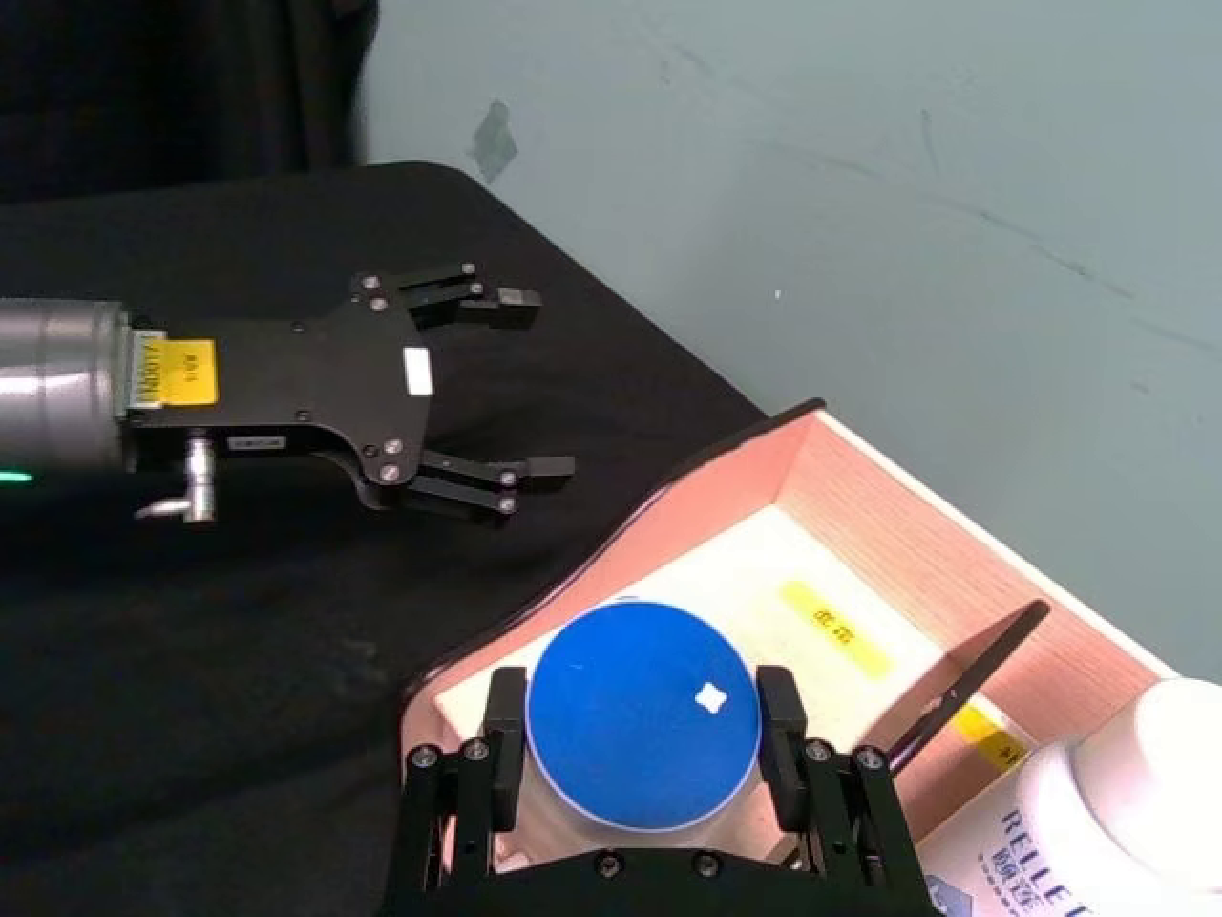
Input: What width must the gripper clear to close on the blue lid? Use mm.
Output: 46 millimetres
